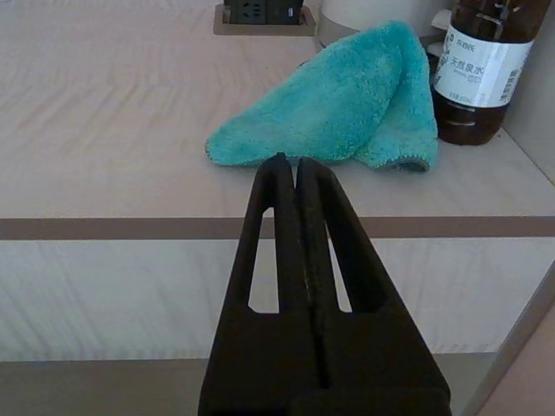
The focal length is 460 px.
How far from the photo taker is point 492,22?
0.325m

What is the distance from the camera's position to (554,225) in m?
0.336

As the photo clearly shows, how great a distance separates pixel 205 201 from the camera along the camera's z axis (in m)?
0.327

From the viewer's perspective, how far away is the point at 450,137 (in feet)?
1.263

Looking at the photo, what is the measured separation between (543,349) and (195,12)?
1.904 feet

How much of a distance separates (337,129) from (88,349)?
28.4cm

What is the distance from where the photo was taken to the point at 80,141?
380 mm

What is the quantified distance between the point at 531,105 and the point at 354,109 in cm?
15.5

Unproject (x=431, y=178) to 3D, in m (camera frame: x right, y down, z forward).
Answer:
(0.117, -0.023, 0.353)

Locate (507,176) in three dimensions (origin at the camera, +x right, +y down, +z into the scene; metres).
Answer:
(0.180, -0.025, 0.363)

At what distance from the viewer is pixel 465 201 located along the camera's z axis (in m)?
0.336

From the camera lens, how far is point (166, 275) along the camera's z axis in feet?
1.118

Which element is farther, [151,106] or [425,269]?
[151,106]

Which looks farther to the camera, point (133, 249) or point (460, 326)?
point (460, 326)

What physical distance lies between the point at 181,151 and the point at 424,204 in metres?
0.195

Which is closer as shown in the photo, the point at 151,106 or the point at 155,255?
the point at 155,255

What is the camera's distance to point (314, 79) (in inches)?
13.95

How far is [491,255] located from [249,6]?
44.9 cm

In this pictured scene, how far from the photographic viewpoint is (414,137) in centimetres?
34.5

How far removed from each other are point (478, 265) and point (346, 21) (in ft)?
0.900

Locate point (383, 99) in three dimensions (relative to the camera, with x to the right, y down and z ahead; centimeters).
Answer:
(8.1, -8.3, 35.2)
